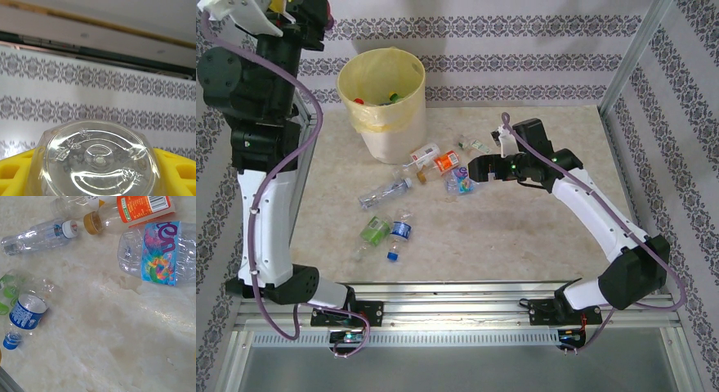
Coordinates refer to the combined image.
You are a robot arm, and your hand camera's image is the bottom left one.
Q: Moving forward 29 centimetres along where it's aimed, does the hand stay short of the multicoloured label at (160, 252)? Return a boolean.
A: false
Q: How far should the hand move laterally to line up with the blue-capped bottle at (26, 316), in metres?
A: 0.127 metres left
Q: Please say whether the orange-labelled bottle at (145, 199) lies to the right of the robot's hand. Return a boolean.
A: true
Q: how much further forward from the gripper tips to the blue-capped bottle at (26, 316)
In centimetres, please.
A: 22.1 centimetres
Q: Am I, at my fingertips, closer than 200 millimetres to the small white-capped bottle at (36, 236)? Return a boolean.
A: false
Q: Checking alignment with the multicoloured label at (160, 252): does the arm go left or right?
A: right
